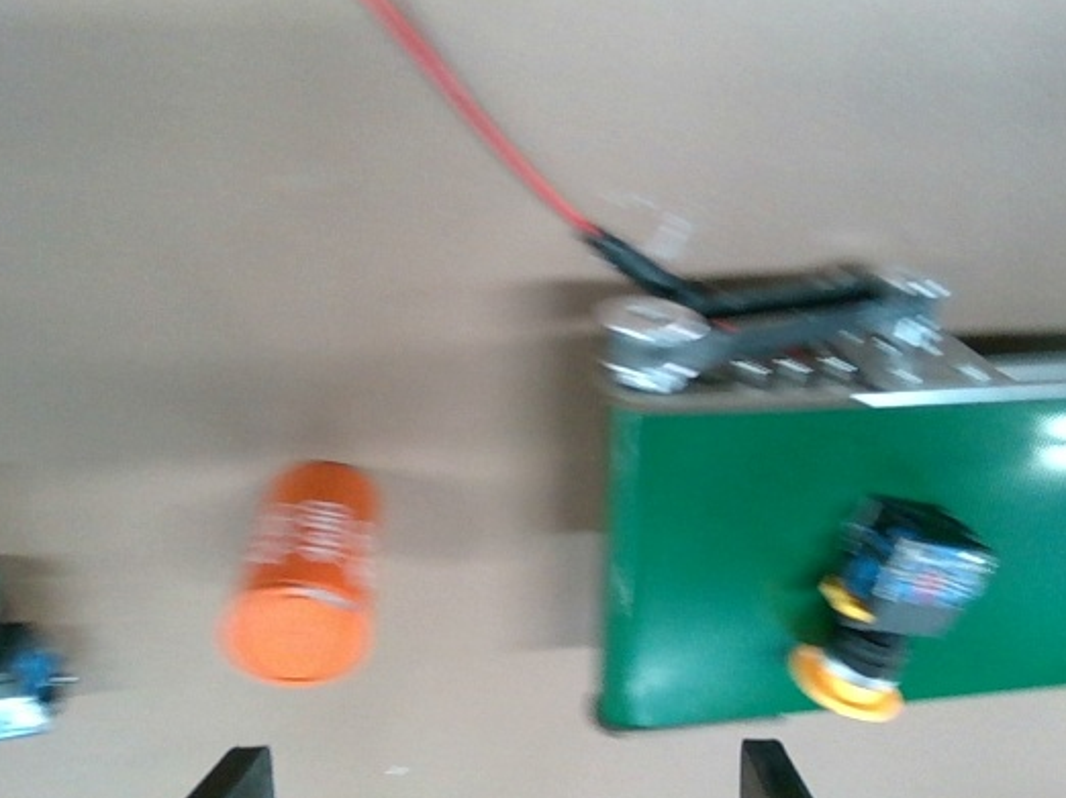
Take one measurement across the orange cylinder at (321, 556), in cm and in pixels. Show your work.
Actual size ≈ 8.8 cm
Opposite edges: (280, 683), (351, 467)
Apparent size = √((351 - 280)² + (683 - 467)²) = 227 px
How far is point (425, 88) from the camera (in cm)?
25.0
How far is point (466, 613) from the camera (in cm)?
37.2
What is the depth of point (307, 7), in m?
0.234
